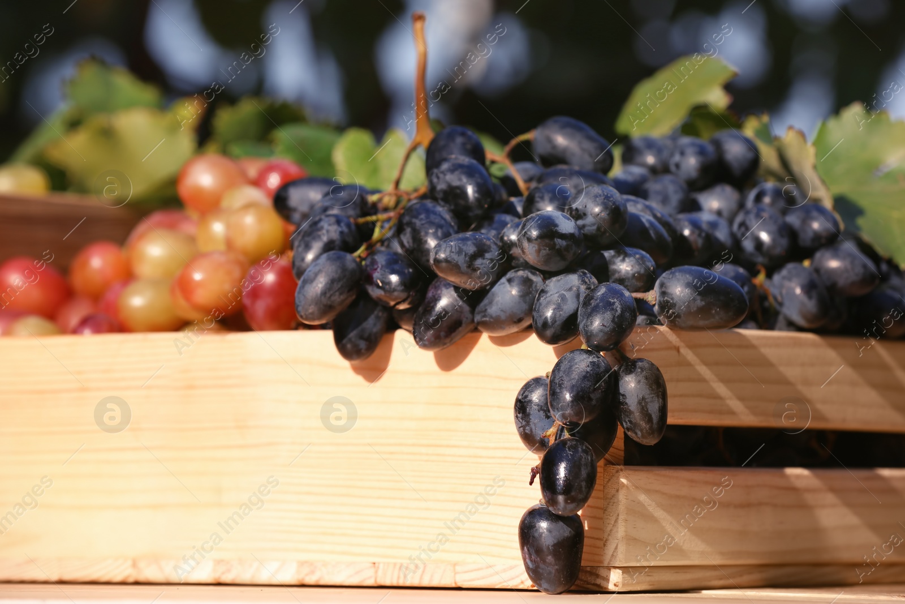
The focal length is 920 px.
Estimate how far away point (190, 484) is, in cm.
28.6
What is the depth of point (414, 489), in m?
0.260
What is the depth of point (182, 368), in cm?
28.9
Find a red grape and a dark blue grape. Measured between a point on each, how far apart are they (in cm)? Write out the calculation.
Red grape: pixel (212, 282), depth ~ 30.2 cm
Dark blue grape: pixel (699, 299), depth ~ 23.4 cm
Gap across the image ~ 14.1 cm
Depth gap = 30.2 - 23.4 = 6.8 cm
Distance = sqrt(gap across the image**2 + depth gap**2) = sqrt(14.1**2 + 6.8**2) = 15.7 cm
